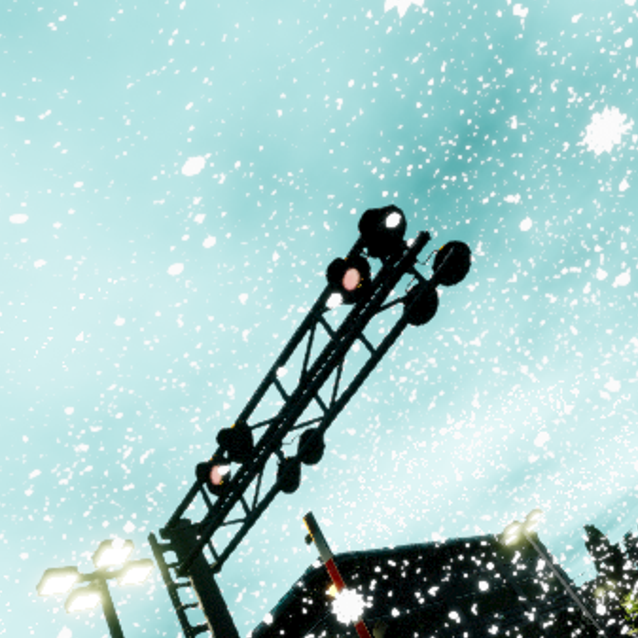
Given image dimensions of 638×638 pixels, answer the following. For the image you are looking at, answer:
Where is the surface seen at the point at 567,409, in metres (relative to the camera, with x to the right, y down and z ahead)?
(4.90, 1.86, 11.49)

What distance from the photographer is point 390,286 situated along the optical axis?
866cm

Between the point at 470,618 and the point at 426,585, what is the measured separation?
3.32 meters

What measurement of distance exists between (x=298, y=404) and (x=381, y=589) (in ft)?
87.1

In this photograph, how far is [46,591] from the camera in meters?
12.8

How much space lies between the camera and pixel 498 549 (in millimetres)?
42395

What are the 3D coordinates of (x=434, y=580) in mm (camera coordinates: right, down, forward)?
(7100, 16265, 34754)

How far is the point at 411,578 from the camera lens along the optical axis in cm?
3410

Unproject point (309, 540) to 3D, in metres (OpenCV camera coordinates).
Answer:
(-0.19, 4.36, 11.23)

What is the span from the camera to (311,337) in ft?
31.7

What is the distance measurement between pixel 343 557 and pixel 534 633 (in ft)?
54.5

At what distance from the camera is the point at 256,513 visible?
10.9 m

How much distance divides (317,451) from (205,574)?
3.29 meters

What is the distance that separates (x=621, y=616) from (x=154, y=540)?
67.2 meters

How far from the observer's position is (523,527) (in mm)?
26975

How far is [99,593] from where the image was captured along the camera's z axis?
43.2 feet

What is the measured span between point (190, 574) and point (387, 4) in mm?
11633

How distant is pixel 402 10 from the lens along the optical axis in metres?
1.26
